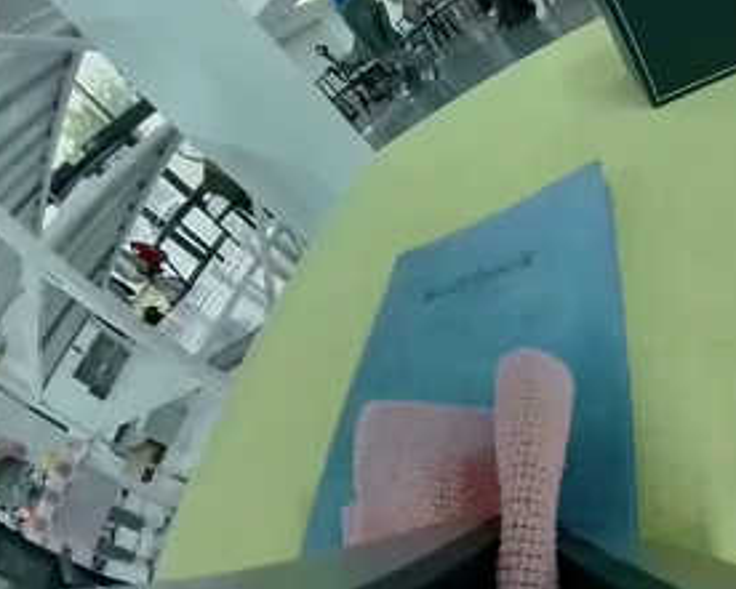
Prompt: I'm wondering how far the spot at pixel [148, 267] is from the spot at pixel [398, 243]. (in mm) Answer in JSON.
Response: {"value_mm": 6012}

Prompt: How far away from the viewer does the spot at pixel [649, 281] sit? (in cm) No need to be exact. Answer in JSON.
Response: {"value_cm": 13}

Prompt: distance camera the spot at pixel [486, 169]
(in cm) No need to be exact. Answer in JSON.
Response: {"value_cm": 30}

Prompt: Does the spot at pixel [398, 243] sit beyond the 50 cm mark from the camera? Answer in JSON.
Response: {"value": false}

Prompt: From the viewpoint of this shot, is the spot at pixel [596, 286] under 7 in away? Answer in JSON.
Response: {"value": true}

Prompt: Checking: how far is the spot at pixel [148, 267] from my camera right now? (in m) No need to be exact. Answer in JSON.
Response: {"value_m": 5.55}

